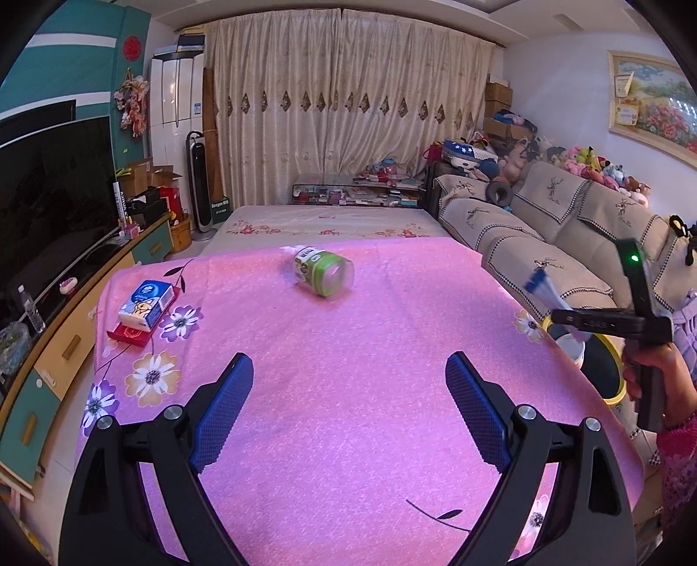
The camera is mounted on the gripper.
Check: the surface at (457,113) nearer than 3 ft to camera?
a: No
b: Yes
a
How far into the scene is the surface at (145,142), counting from the camera?
a: 3 ft
b: 5 ft
c: 10 ft
b
How distant is the surface at (333,181) from the surface at (253,203)?
a: 3 ft
b: 5 ft
a
